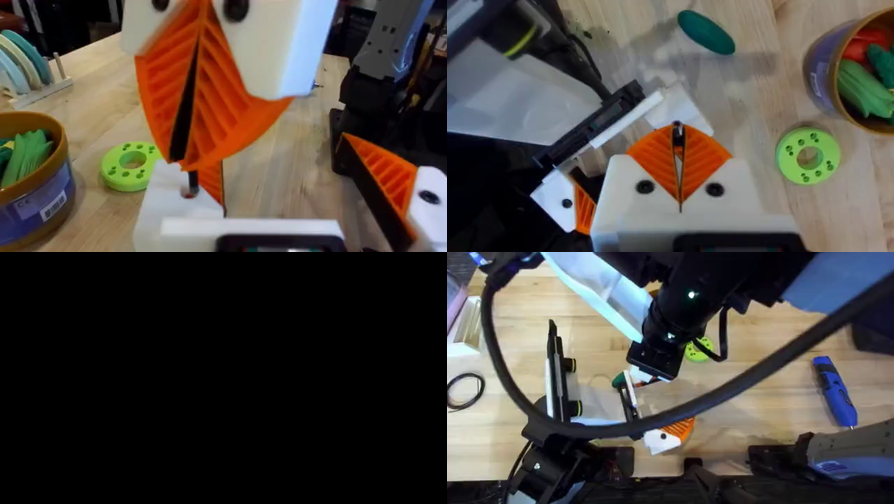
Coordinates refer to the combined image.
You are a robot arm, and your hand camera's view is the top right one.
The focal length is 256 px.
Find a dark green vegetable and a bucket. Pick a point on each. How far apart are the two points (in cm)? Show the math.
Dark green vegetable: at (705, 32), depth ≈ 33.6 cm
Bucket: at (817, 70), depth ≈ 31.8 cm
Gap in the image plane ≈ 14.6 cm
Depth gap = 33.6 − 31.8 = 1.8 cm
Total distance = √(gap in the image plane² + depth gap²) = √(14.6² + 1.8²) = 14.7 cm
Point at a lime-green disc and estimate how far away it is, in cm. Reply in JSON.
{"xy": [808, 154], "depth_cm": 39.4}
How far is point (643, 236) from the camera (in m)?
0.102
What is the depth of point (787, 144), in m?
0.376
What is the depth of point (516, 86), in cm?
13.9
